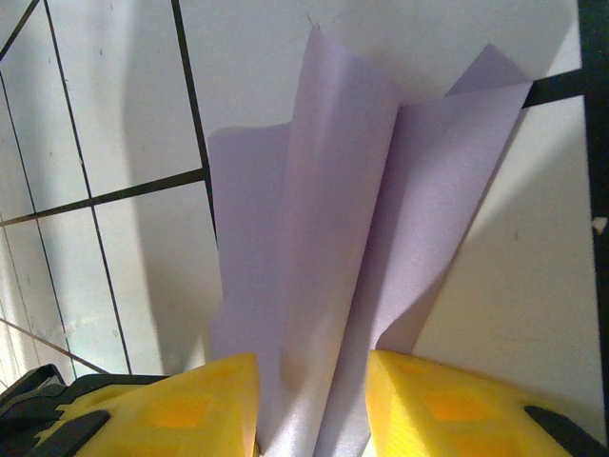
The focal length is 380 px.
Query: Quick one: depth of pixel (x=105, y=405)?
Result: approx. 7 centimeters
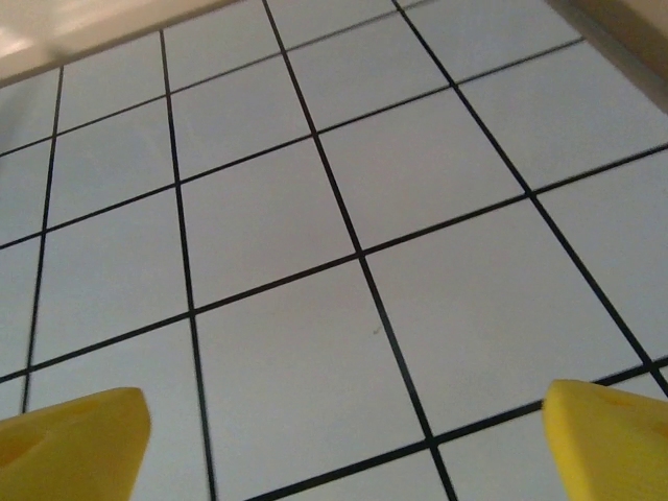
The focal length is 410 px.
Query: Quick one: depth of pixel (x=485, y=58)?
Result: approx. 29 centimeters
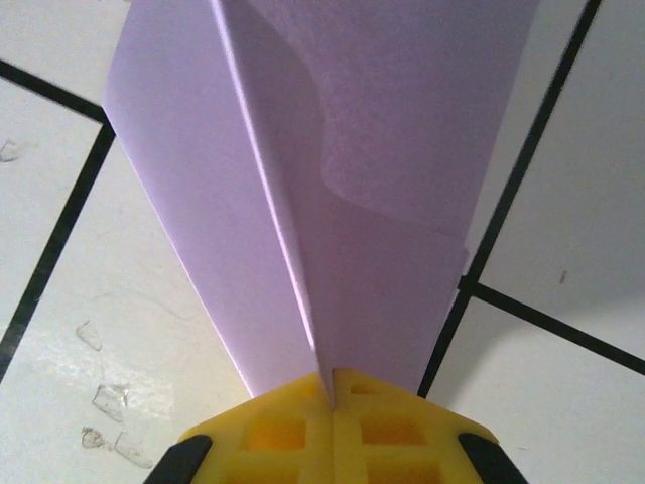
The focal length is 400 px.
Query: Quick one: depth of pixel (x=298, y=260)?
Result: approx. 10 centimeters
